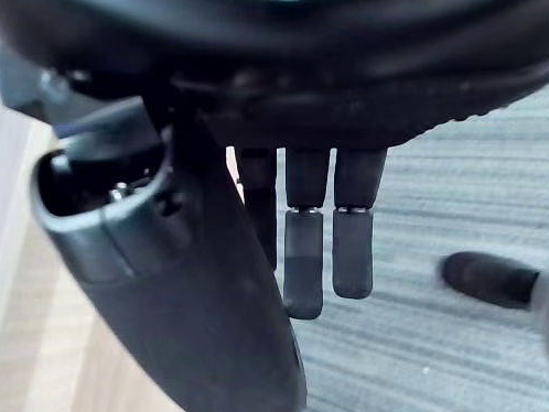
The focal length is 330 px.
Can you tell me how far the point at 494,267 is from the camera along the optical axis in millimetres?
496

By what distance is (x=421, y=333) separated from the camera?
53.9 cm

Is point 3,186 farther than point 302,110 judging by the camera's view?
Yes

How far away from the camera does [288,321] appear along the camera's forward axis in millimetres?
82

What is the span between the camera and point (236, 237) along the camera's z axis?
67 mm

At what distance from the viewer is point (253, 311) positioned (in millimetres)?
70

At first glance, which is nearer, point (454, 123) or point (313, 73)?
point (313, 73)

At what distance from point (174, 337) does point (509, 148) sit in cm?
62.2

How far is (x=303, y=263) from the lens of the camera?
0.144m

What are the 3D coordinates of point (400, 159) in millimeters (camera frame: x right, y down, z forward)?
(223, -83, 603)

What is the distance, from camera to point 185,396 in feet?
0.241

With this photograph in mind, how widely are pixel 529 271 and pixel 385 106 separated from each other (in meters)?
0.553

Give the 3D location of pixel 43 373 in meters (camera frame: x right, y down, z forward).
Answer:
(-0.473, 0.345, 0.653)

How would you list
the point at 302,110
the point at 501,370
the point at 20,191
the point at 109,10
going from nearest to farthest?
the point at 109,10 → the point at 302,110 → the point at 20,191 → the point at 501,370

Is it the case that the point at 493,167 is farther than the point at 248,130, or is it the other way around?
the point at 493,167

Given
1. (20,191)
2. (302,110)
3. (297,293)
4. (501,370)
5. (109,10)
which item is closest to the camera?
(109,10)

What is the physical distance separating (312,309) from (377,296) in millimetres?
472

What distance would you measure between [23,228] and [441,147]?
23.45 inches

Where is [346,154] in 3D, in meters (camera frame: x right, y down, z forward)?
(0.028, -0.020, 0.129)

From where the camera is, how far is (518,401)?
18.69 inches

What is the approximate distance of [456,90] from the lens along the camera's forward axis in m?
0.059

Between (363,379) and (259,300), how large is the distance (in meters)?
0.578

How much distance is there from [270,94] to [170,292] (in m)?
0.039
